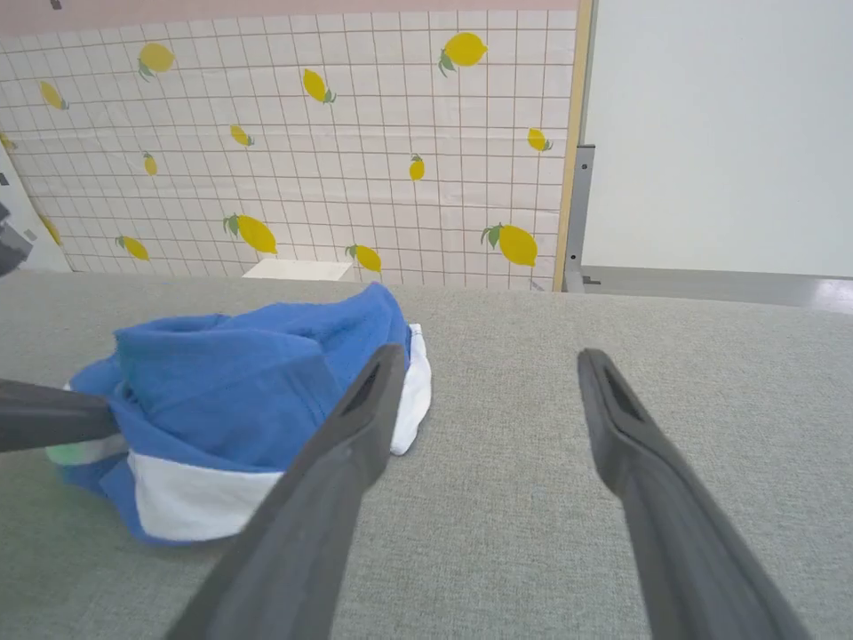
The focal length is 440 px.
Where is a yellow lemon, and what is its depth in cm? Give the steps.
Location: (508, 236)
Endpoints: (484, 229), (536, 255)
Apparent size = √((536 − 484)² + (255 − 229)²) = 58 px
Actual size ≈ 12.3 cm
Distance = focal length × actual size / apparent size = 440 × 12.3 / 58 = 93.3 cm
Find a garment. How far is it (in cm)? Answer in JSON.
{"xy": [224, 385], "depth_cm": 20.5}
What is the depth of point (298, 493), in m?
0.070
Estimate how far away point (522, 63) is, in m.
0.756
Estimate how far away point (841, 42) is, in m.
0.805
